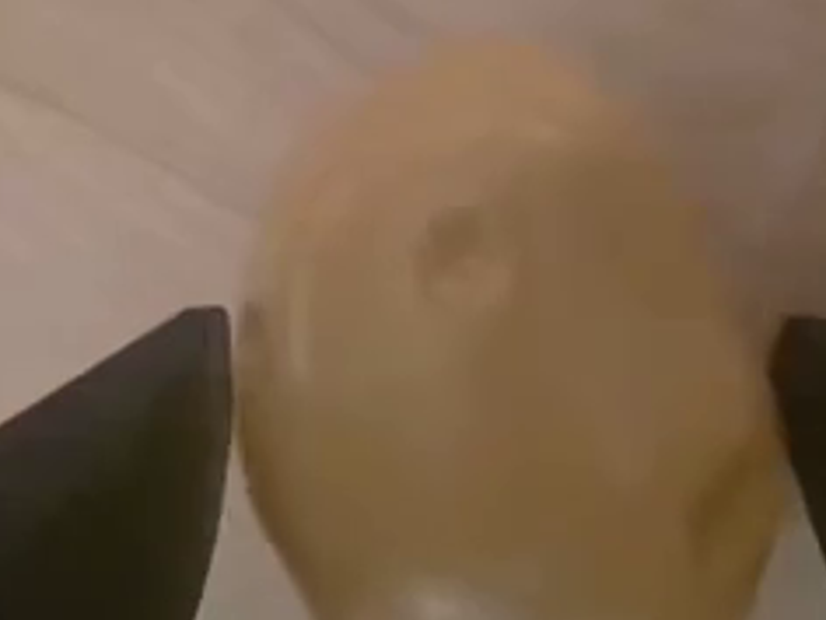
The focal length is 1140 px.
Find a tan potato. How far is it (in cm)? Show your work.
Position in the image: (516, 457)
Edges: (271, 531), (728, 302)
Size in the image = sqrt((728 - 271)**2 + (531 - 302)**2) = 511 px
Actual size ~ 4.7 cm
Depth = focal length * actual size / size in the image = 1140 * 4.7 / 511 = 10.5 cm
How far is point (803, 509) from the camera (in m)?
0.106
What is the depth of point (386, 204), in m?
0.103
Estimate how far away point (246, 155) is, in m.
0.117
